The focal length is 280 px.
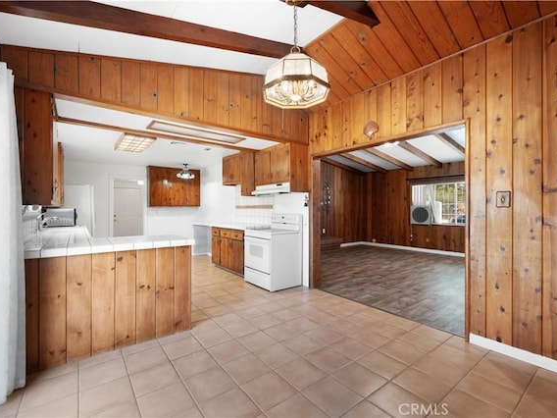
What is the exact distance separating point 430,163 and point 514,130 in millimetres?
5654

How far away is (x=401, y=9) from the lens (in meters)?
2.39

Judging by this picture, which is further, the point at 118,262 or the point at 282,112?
the point at 282,112

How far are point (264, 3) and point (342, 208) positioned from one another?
24.2ft

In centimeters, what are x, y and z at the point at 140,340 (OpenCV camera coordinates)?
(-125, 120, 249)

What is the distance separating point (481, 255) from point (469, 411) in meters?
1.35

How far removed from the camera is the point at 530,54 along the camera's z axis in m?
2.29

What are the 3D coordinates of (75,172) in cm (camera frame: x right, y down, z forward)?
(-465, -84, 624)

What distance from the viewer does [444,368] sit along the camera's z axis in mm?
2182

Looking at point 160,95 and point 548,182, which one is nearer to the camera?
point 548,182

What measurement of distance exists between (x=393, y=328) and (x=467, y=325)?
2.10 ft

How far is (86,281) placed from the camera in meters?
2.24

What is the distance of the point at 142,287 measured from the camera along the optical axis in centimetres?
250

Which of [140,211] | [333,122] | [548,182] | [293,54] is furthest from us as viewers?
[140,211]

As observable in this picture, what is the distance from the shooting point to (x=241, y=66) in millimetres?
3169

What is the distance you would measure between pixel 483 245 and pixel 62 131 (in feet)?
17.1

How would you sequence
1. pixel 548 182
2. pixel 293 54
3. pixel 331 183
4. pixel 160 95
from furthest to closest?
pixel 331 183, pixel 160 95, pixel 548 182, pixel 293 54

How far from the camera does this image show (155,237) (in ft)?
9.07

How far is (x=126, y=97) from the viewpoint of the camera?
103 inches

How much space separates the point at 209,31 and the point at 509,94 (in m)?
2.57

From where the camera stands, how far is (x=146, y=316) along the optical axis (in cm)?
252

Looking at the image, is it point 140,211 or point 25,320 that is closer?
point 25,320

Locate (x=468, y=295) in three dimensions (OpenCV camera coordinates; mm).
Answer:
(1771, 812, 2668)
